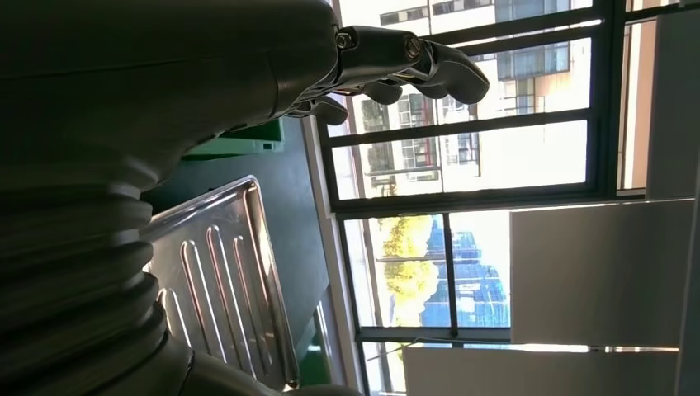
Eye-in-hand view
What's the camera depth reading for the surface at (268, 130)? [m] Roughly is fine. Answer: 0.44 m.
